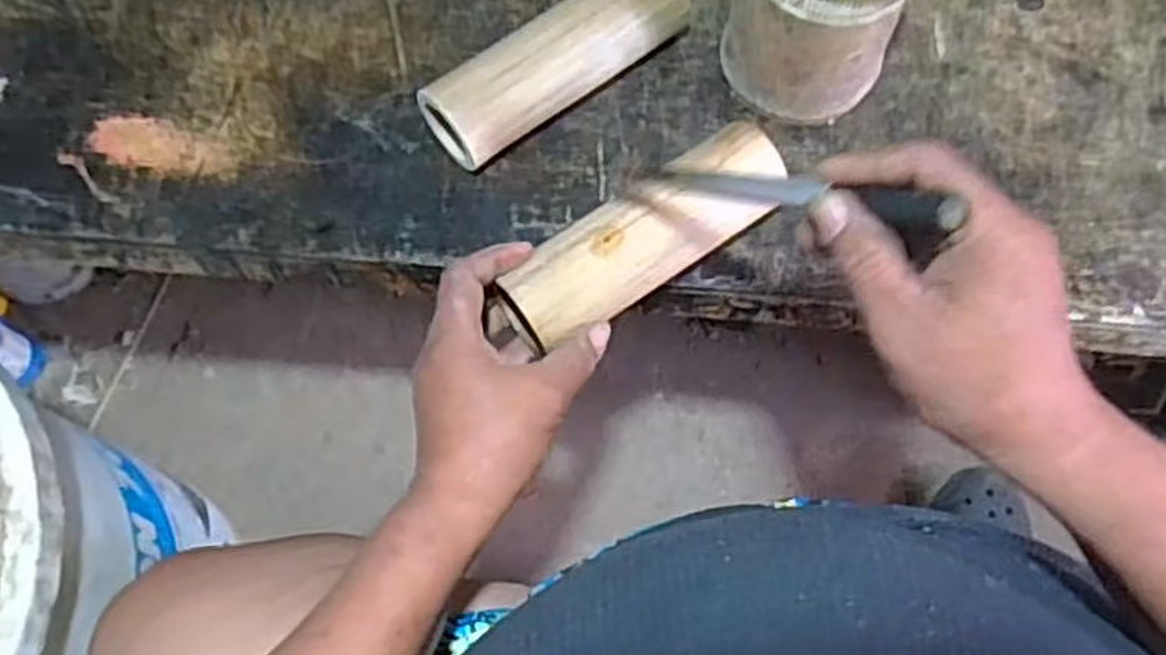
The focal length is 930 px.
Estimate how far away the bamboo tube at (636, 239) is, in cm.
52.2
